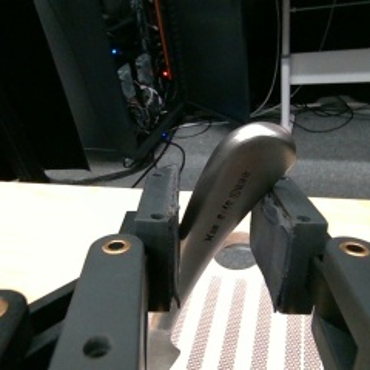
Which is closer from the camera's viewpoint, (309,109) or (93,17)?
(93,17)

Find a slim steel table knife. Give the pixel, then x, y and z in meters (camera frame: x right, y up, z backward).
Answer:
(232, 202), at (0.013, -0.005, -0.092)

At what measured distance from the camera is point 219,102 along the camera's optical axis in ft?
5.574

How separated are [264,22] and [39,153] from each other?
122.7 centimetres

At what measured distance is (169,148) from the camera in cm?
178.4

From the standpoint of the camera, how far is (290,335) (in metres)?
0.247

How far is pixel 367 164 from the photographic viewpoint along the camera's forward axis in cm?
139.7

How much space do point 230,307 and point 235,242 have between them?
7.2 cm

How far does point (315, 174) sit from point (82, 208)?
1194mm

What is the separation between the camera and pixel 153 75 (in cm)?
182.1

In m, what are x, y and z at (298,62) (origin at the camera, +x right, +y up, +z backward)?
(0.519, 0.561, -1.520)

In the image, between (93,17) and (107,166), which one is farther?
(107,166)

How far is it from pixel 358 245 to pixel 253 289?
0.228 metres

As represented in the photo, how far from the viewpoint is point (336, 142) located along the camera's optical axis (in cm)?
157.0

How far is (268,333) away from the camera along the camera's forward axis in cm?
25.2

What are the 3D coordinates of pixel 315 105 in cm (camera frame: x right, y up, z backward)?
(74.2, 45.2, -188.9)

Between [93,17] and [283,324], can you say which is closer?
[283,324]

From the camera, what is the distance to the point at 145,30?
1.753 m
